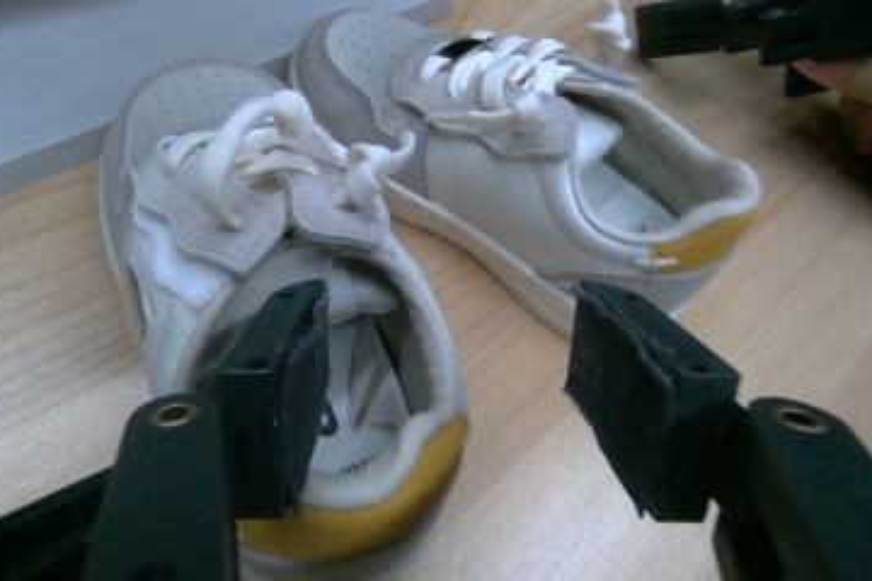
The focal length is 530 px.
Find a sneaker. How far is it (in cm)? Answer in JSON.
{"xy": [558, 177], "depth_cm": 14.1}
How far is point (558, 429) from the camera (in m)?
0.17
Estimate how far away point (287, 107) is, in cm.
10.6
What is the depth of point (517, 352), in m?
0.18
